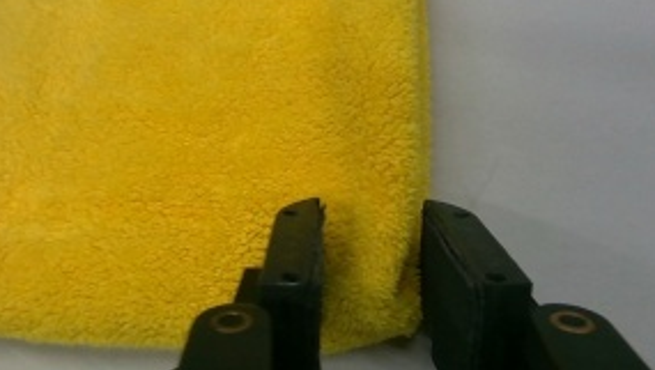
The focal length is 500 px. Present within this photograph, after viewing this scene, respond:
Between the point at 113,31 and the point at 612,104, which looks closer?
the point at 612,104

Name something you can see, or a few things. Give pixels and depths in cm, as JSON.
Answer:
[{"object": "cloth", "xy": [129, 141], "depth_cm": 13.3}]

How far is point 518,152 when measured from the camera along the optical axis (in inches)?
4.86

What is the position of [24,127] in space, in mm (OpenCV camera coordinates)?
(-87, -16, 144)

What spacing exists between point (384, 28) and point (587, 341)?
86mm

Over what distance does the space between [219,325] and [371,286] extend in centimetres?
3.5

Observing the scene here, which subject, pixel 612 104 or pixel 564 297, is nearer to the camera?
pixel 564 297

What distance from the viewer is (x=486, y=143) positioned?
0.414 ft

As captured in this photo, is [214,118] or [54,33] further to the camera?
[54,33]

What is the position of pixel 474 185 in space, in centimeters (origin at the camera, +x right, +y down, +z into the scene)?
(3.6, 0.0, 12.2)

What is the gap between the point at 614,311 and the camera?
0.334 feet

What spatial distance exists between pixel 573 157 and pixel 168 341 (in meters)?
0.101

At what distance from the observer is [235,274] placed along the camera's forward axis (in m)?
0.101

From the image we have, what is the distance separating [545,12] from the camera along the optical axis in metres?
0.142

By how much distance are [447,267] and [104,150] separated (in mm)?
98

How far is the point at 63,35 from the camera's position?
0.163 m

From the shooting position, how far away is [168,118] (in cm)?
13.5

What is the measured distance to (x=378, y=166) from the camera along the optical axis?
0.105 meters
